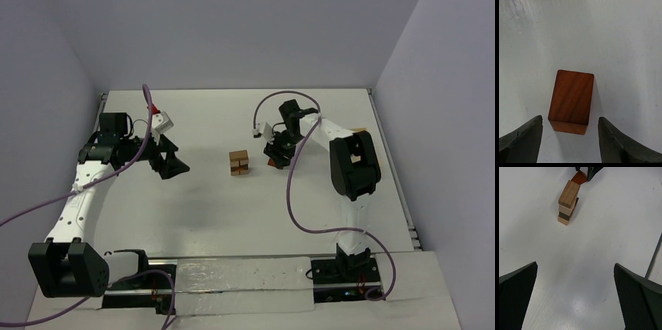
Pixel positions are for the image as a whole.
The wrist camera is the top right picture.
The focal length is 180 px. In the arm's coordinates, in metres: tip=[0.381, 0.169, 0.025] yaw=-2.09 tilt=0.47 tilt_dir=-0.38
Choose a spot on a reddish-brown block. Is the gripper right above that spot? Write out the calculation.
Reddish-brown block: at (572, 98)
Spot straight below the gripper: (569, 120)
Gap right in the picture ≈ 0.002 m
Gap up in the picture ≈ 0.021 m
Picture right, in the arm's axes = (cos(yaw), sin(yaw)) = (cos(-2.09), sin(-2.09)) = (-0.496, -0.868)
Picture up, in the arm's axes = (-sin(yaw), cos(yaw)) = (0.868, -0.496)
Move = gap right × picture right + gap up × picture up = 0.002 × (-0.496, -0.868) + 0.021 × (0.868, -0.496) = (0.017, -0.012) m
Target = tip + move = (0.381, 0.169) + (0.017, -0.012) = (0.398, 0.157) m
Length of the move = √(0.017² + (-0.012)²) = 0.021 m
Lined up (within 0.02 m)? 0.021 ≥ 0.02, so no
